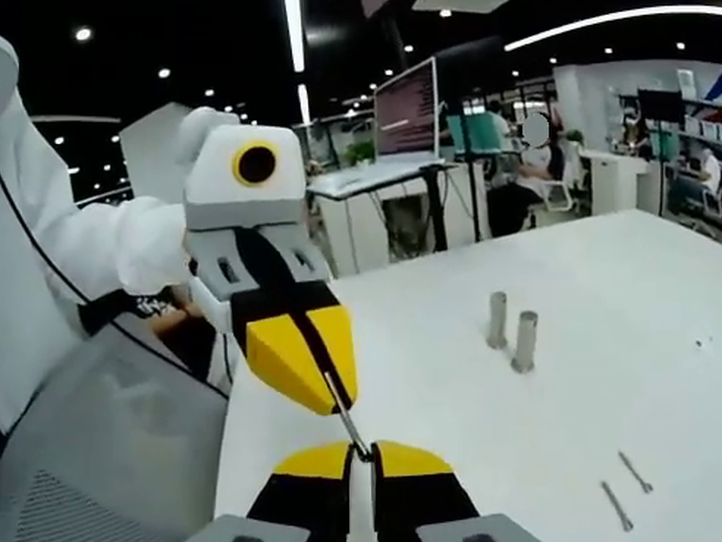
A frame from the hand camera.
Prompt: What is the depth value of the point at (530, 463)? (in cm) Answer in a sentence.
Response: I'd estimate 19 cm.

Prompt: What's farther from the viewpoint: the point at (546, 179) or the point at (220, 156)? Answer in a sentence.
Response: My answer is the point at (546, 179).

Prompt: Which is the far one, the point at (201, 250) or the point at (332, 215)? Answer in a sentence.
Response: The point at (332, 215) is further.

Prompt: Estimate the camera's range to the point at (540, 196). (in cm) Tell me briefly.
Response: Depth: 209 cm.

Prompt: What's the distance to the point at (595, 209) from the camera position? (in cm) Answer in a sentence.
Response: I'd say 262 cm.

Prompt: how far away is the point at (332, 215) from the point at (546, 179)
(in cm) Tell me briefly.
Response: ~168 cm

